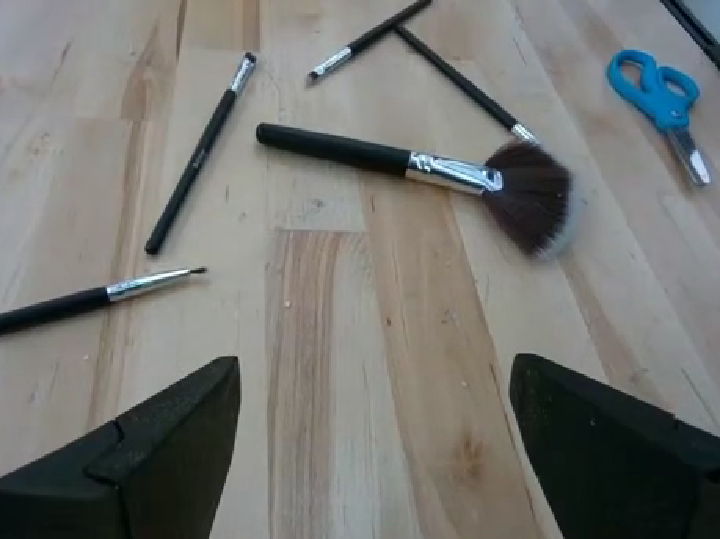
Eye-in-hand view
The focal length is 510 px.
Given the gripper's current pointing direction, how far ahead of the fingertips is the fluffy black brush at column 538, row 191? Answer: 13.1 centimeters or so.
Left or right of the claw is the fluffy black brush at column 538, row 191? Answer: It's right for the fluffy black brush at column 538, row 191.
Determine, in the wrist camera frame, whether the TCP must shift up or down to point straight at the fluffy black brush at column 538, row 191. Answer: Up from the camera's view.
